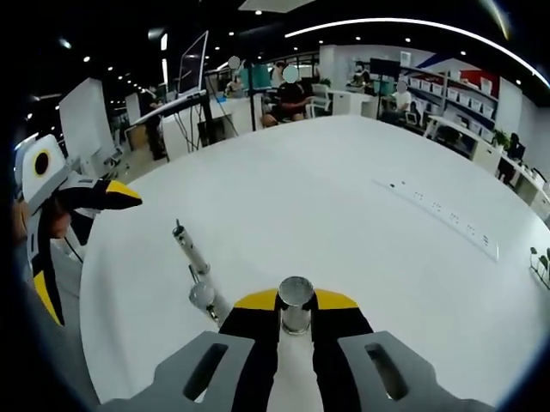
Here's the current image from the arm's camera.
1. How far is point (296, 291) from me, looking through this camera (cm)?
Close to 9.9 centimetres.
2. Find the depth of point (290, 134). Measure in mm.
Estimated at 535 millimetres.
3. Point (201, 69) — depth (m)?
Looks like 0.420 metres.
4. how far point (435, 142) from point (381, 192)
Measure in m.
approx 0.634 metres
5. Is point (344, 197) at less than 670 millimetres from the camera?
Yes
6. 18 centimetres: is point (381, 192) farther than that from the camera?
Yes
